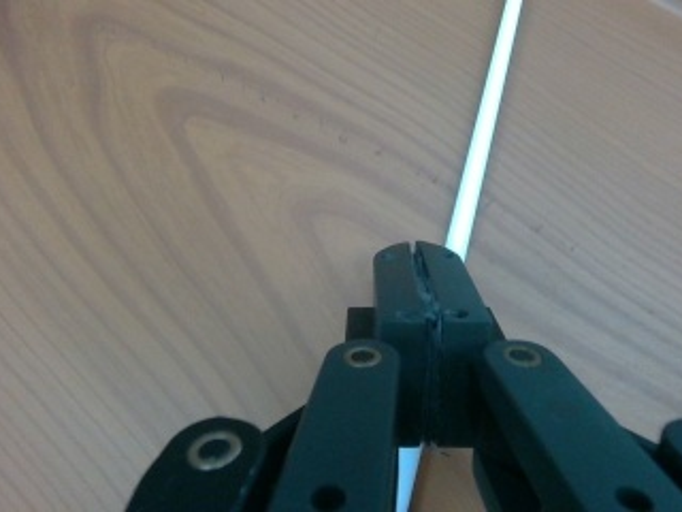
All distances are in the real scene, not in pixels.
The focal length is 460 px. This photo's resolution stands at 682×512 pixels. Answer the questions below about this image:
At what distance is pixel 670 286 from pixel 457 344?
0.227 feet

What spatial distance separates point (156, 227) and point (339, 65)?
74mm

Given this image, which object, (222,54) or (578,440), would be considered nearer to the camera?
(578,440)

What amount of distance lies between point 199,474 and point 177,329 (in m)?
0.086

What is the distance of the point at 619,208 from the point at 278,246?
3.59 inches

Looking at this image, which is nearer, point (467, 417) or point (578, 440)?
point (578, 440)

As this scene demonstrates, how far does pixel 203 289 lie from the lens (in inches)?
5.30

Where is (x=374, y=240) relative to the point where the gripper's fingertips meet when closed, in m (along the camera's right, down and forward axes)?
(-0.008, -0.011, 0.015)

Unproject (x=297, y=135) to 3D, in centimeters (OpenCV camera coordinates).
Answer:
(-1.3, -3.6, 13.9)

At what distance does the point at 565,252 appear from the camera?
0.114 meters

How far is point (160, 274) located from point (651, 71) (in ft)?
0.490

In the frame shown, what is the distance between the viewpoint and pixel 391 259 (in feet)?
0.312

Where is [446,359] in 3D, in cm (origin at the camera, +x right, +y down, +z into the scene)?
(1.7, 1.7, 7.5)

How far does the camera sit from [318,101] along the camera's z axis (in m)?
0.141

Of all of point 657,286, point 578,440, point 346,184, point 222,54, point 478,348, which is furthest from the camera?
point 222,54

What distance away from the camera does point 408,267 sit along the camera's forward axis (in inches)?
3.59

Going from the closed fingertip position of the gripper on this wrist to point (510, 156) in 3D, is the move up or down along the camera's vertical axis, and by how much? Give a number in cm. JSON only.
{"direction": "up", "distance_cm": 3.3}

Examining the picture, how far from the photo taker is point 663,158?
11.4 cm

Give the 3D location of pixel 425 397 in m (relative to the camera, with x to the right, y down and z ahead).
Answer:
(0.014, 0.024, 0.078)

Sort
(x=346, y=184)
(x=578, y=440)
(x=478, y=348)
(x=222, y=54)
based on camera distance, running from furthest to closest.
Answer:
(x=222, y=54)
(x=346, y=184)
(x=478, y=348)
(x=578, y=440)

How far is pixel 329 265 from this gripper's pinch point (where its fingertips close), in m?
0.026

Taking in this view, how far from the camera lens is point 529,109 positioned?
125mm

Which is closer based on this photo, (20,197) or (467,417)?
(467,417)

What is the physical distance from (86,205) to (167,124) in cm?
3.6

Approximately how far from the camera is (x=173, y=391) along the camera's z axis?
0.129 meters

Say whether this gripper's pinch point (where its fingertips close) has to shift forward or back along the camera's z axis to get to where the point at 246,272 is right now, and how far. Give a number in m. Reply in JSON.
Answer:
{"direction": "forward", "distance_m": 0.021}

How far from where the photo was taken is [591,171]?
0.385 ft
